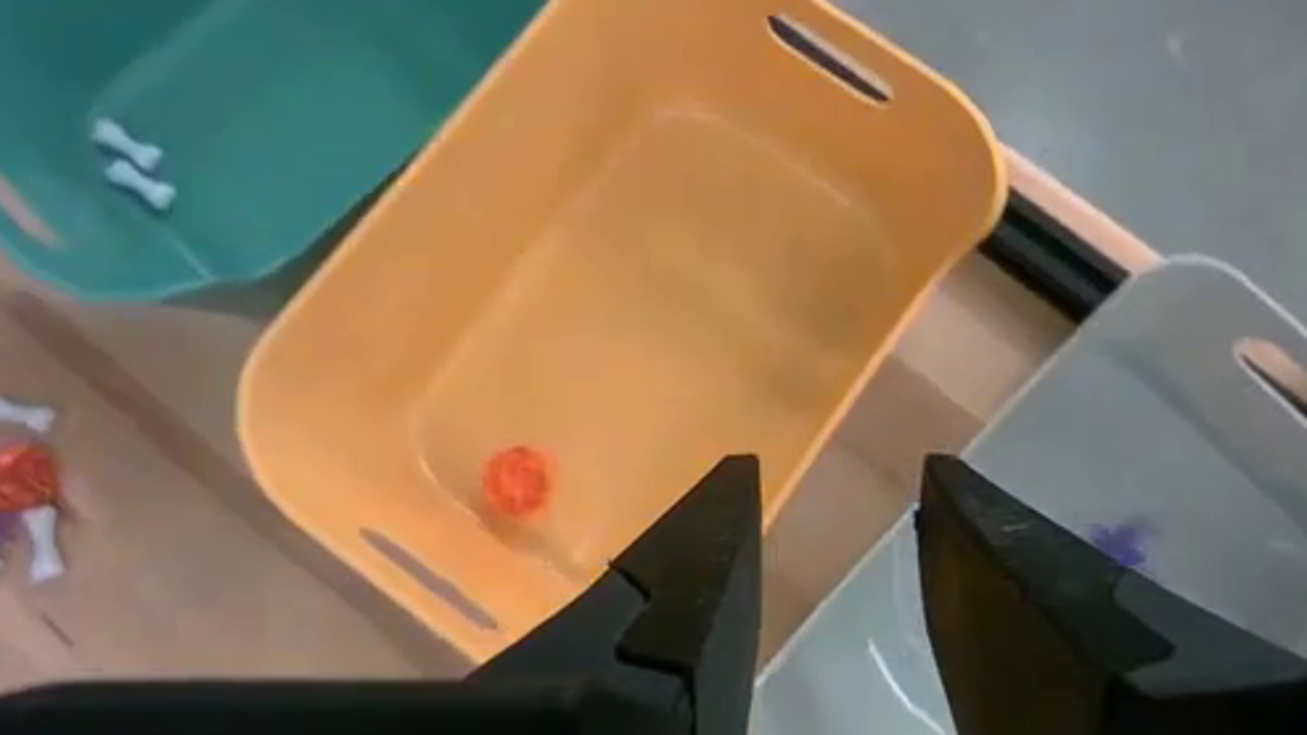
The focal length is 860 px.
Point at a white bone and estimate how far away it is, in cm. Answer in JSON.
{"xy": [128, 146], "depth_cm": 31.1}
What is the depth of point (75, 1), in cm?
29.1
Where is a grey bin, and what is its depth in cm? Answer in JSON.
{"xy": [1234, 524], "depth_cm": 30.3}
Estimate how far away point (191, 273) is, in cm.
30.2
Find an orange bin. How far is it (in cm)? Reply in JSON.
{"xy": [620, 286], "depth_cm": 31.1}
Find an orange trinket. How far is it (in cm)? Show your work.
Location: (519, 477)
Edge pixels: (515, 448), (515, 519)
Apparent size = 519 − 448 = 71 px
Actual size ≈ 2.4 cm
Distance = focal length × actual size / apparent size = 860 × 2.4 / 71 = 29.1 cm
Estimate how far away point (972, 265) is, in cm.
32.4
